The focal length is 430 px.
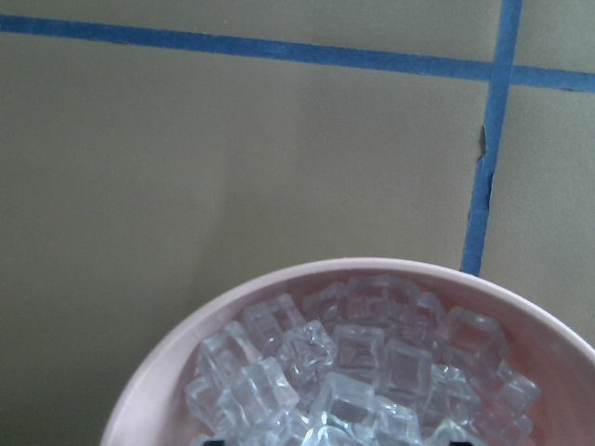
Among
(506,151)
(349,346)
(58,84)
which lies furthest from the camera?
(58,84)

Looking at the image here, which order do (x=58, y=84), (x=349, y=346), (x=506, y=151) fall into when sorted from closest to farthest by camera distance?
(x=349, y=346) < (x=506, y=151) < (x=58, y=84)

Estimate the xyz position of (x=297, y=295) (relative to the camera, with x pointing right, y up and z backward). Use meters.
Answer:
(0.000, -0.035, -0.203)

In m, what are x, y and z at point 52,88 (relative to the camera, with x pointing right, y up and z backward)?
(-0.145, 0.079, -0.253)

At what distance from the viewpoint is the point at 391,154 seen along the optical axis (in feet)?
0.773

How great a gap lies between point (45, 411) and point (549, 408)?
0.277 meters

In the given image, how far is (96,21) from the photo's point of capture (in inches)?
9.82

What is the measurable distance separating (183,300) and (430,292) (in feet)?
0.460

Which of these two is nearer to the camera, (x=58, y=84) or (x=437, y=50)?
(x=437, y=50)

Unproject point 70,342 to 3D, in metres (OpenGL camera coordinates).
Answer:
(-0.138, -0.073, -0.258)

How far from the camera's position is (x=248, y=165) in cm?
24.4

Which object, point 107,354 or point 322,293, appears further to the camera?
point 107,354

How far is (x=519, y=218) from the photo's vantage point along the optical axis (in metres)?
0.231

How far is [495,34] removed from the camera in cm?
22.8

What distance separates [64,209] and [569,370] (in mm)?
265

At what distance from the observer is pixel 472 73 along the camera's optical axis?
230 millimetres

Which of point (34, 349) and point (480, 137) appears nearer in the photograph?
point (480, 137)

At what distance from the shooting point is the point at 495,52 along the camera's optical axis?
0.228 metres

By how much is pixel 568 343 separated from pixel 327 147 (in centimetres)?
14.7

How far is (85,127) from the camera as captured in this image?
252 mm

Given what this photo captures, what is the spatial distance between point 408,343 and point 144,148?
179mm

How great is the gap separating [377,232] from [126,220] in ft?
0.477

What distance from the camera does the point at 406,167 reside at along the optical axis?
23.5 cm
